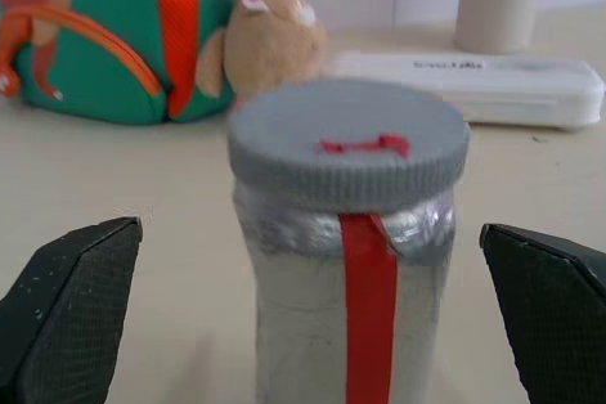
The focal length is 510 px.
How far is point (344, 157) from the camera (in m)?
0.079
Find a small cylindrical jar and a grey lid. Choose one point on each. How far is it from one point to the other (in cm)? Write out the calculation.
Small cylindrical jar: pixel (348, 166), depth ≈ 7.6 cm
Grey lid: pixel (279, 130), depth ≈ 8.8 cm
Gap in the image plane ≈ 1.2 cm
Depth gap = 8.8 − 7.6 = 1.2 cm
Straight-line distance = √(gap in the image plane² + depth gap²) = √(1.2² + 1.2²) = 1.7 cm
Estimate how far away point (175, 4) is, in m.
0.308
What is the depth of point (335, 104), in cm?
9.8
